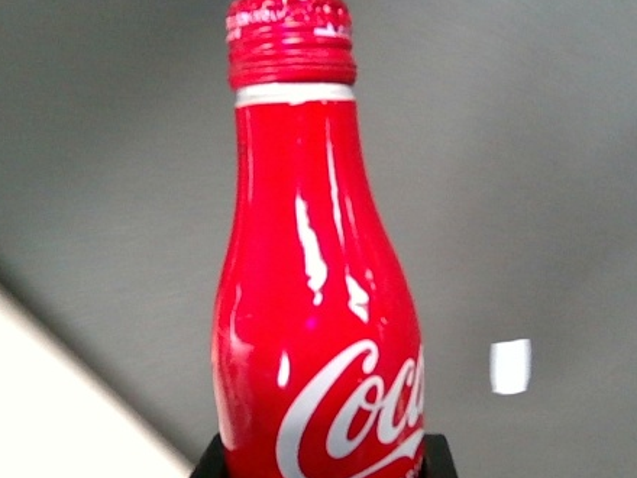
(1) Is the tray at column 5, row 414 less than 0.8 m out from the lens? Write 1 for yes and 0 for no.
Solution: 1
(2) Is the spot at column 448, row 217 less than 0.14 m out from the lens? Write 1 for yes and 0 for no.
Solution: 0
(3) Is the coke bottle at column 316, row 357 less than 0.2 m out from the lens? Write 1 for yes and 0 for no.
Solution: 1
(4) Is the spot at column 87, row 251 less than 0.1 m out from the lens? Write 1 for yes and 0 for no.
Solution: 0
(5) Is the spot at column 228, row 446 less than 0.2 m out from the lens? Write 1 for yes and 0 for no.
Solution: 1
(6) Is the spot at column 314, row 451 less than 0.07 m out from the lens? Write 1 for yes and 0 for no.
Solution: 0
